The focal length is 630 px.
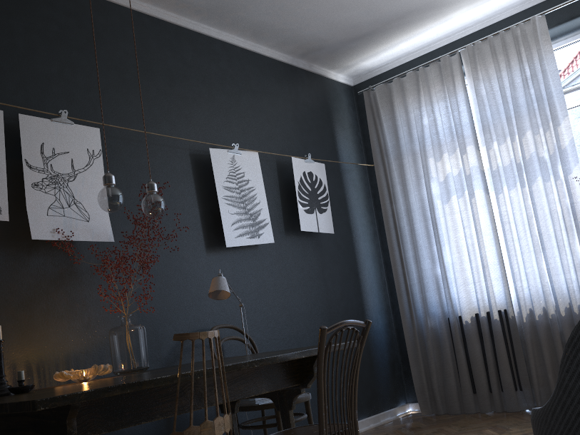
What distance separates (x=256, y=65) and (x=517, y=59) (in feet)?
6.37

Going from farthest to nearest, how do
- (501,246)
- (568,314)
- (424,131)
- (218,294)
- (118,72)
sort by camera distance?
(424,131)
(501,246)
(568,314)
(118,72)
(218,294)

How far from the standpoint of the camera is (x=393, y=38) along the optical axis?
5120 mm

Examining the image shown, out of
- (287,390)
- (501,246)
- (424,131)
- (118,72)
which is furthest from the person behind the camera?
(424,131)

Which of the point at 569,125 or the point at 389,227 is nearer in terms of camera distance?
the point at 569,125

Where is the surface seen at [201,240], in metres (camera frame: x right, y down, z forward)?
(-0.56, 0.15, 4.01)

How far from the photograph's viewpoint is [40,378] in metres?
3.02

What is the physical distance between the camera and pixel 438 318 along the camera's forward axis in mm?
4973

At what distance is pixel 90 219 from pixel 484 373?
10.2 ft

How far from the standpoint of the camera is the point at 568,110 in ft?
15.7

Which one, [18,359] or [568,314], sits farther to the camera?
[568,314]

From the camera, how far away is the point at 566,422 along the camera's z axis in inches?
43.8

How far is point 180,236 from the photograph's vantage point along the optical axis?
153 inches

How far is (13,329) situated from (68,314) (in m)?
0.29

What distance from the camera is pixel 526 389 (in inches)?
178

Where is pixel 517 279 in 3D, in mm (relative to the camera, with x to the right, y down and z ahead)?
(1645, 451, 4546)

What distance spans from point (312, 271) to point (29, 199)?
7.45ft

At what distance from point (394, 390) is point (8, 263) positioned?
132 inches

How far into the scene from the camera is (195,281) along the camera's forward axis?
389cm

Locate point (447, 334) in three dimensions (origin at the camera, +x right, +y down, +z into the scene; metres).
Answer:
(1.24, 0.92, 4.94)

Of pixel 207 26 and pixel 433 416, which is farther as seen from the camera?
pixel 433 416

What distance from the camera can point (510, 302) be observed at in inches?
181

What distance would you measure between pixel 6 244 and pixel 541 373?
358 cm
